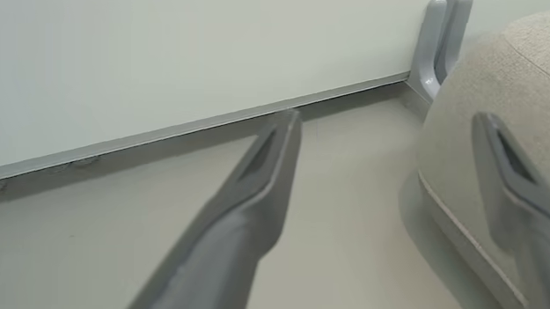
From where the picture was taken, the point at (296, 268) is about 572 mm away.
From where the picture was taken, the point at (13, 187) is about 649 mm away.
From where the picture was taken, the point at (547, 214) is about 68 mm away.
